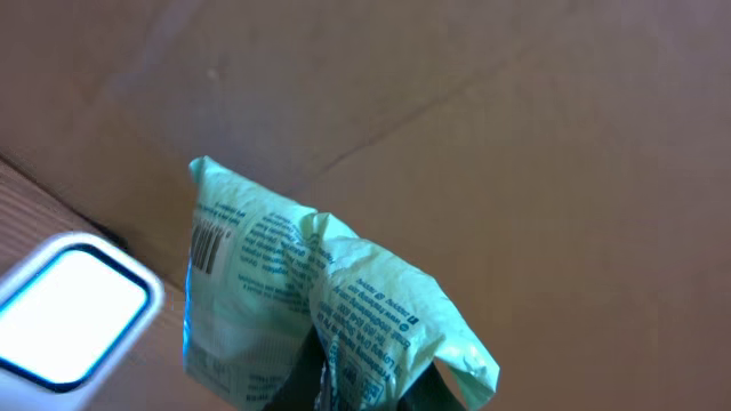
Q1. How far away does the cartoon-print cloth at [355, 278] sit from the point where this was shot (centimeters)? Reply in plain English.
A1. The camera can't see the cartoon-print cloth from here.

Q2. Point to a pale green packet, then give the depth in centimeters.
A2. [298, 301], 9.3 centimeters

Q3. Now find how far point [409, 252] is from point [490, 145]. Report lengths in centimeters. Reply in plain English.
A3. Approximately 11.4 centimeters.

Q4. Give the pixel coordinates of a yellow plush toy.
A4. No yellow plush toy in view, so I can't say.

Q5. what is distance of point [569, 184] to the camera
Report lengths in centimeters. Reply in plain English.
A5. 24.3 centimeters, roughly.

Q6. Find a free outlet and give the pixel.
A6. I can't find the free outlet in this picture.

